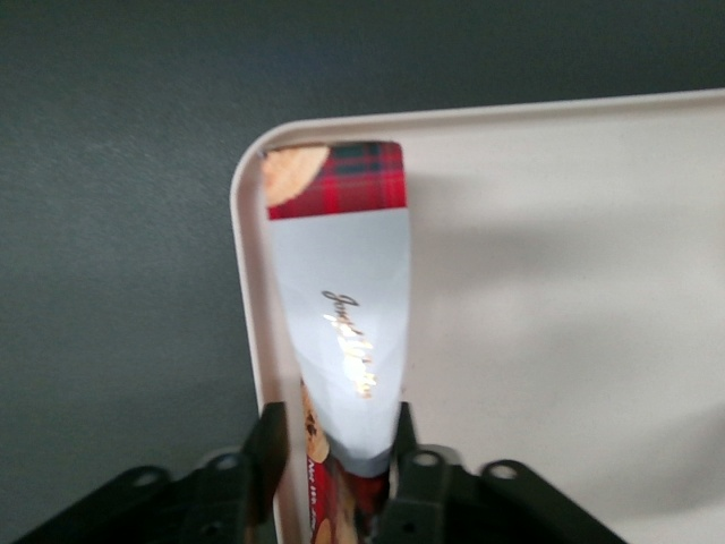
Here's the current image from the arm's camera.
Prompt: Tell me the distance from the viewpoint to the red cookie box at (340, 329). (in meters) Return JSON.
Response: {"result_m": 0.128}

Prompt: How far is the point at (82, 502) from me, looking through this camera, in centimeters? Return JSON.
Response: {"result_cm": 9.9}

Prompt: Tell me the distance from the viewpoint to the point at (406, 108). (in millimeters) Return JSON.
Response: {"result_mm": 200}

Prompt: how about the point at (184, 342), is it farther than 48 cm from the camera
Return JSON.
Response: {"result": false}

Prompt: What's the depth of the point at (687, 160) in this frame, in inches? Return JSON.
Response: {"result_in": 8.3}

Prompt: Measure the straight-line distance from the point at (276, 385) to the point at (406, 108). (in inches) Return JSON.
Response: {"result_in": 5.6}

